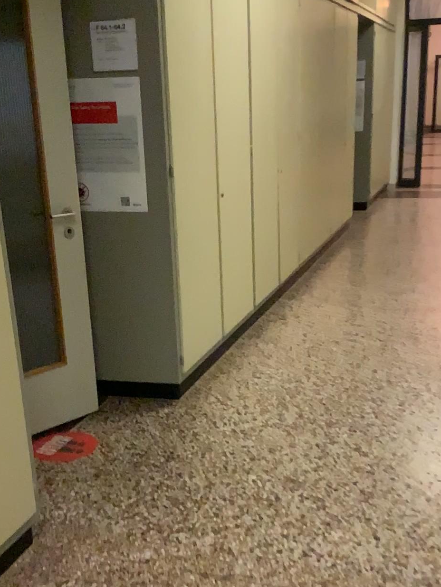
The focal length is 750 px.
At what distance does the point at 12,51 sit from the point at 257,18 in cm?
169

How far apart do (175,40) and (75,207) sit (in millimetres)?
884

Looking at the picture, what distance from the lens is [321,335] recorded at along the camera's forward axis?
471 centimetres

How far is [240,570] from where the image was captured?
2.41 m

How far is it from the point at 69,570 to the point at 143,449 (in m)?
0.90

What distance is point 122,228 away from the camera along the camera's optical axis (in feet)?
11.8

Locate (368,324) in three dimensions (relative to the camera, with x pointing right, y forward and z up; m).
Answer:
(0.96, 4.88, -0.20)

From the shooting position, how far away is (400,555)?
2454 millimetres

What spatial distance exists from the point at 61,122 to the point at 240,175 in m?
1.39

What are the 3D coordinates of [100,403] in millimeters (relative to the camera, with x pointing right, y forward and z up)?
(-600, 3764, -551)

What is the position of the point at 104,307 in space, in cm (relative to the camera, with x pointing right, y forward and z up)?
(-57, 372, -7)

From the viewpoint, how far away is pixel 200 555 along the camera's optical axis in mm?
2489

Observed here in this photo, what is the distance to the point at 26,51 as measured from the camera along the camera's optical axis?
3.47 meters

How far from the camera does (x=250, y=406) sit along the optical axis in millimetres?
3697

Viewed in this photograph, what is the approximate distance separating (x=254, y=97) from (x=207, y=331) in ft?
4.98

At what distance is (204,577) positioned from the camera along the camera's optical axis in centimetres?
238

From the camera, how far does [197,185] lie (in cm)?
376
